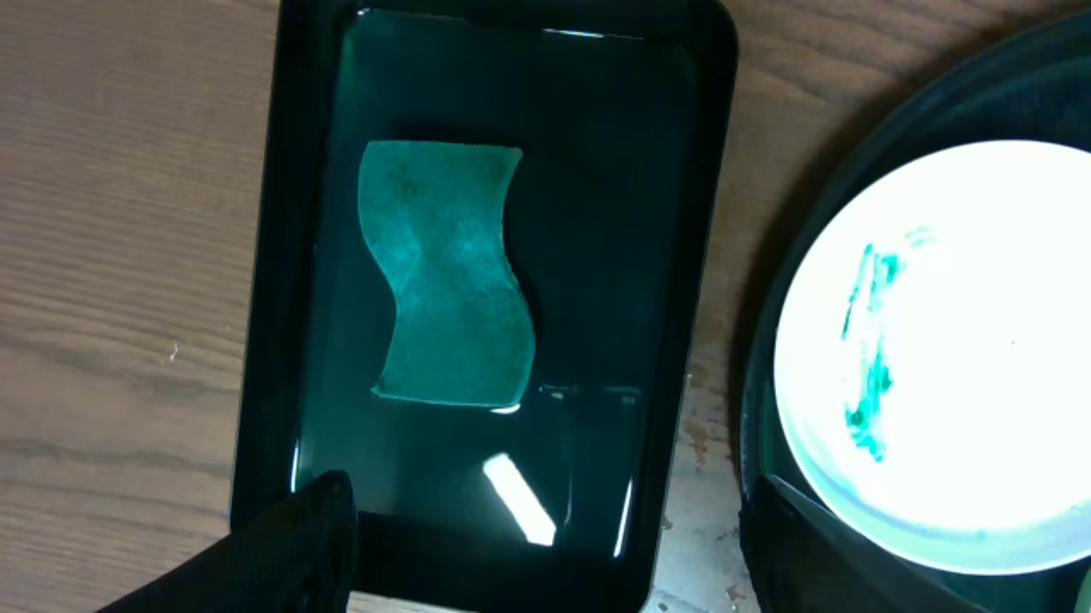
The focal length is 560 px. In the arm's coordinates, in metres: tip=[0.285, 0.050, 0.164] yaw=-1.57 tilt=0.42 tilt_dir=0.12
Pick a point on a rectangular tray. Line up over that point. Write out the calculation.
Rectangular tray: at (616, 256)
Where the gripper would land: (566, 362)
Gap right in the picture ~ 0.023 m
Gap up in the picture ~ 0.052 m
Picture right, in the arm's axes = (cos(yaw), sin(yaw)) = (cos(-1.57), sin(-1.57)) = (0.001, -1.000)
Picture up, in the arm's axes = (-sin(yaw), cos(yaw)) = (1.000, 0.001)
Move = gap right * picture right + gap up * picture up = 0.023 * (0.001, -1.000) + 0.052 * (1.000, 0.001) = (0.052, -0.023) m
New position = tip + move = (0.285, 0.050) + (0.052, -0.023) = (0.337, 0.027) m
Distance to move = sqrt(0.052**2 + (-0.023)**2) = 0.057 m
Lined up already (within 0.02 m)? 0.057 >= 0.02, so no
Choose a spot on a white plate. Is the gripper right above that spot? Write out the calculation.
White plate: at (955, 375)
Where the gripper would land: (566, 362)
Gap right in the picture ~ 0.180 m
Gap up in the picture ~ -0.001 m
Picture right, in the arm's axes = (cos(yaw), sin(yaw)) = (cos(-1.57), sin(-1.57)) = (0.001, -1.000)
Picture up, in the arm's axes = (-sin(yaw), cos(yaw)) = (1.000, 0.001)
Move = gap right * picture right + gap up * picture up = 0.180 * (0.001, -1.000) + (-0.001) * (1.000, 0.001) = (-0.001, -0.180) m
New position = tip + move = (0.285, 0.050) + (-0.001, -0.180) = (0.284, -0.130) m
Distance to move = sqrt((-0.001)**2 + (-0.180)**2) = 0.180 m
Lined up (within 0.02 m)? 0.180 >= 0.02, so no
